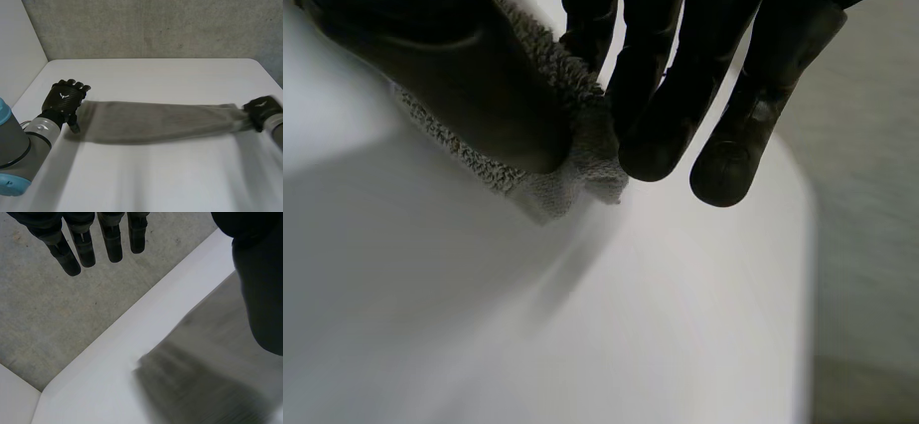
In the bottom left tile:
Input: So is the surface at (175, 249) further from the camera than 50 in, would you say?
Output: No
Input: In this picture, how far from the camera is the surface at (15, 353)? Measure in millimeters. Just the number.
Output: 589
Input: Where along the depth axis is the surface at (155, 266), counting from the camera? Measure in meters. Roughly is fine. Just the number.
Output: 0.72
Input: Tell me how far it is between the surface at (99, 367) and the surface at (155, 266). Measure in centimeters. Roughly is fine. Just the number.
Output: 46
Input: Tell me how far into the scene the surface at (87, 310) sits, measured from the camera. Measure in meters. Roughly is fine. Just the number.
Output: 0.65
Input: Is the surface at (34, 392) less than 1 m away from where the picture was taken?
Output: Yes
